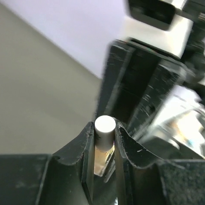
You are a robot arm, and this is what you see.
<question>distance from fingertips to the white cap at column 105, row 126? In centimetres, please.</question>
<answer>2.3 cm</answer>
